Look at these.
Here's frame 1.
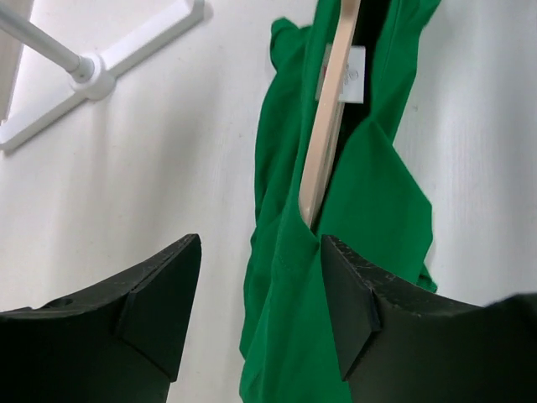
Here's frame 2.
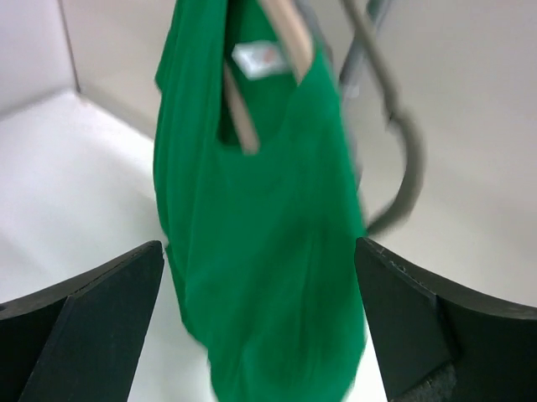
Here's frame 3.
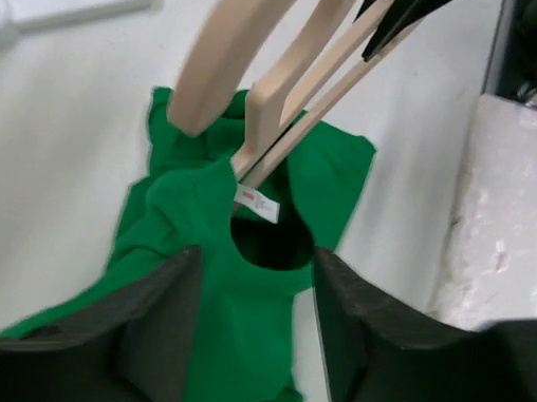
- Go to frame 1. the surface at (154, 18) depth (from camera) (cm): 42.9
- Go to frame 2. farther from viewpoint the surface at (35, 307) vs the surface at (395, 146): surface at (395, 146)
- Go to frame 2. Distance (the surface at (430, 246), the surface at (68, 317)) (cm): 62.1
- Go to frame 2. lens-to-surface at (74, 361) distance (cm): 8.2
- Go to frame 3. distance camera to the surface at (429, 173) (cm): 42.9
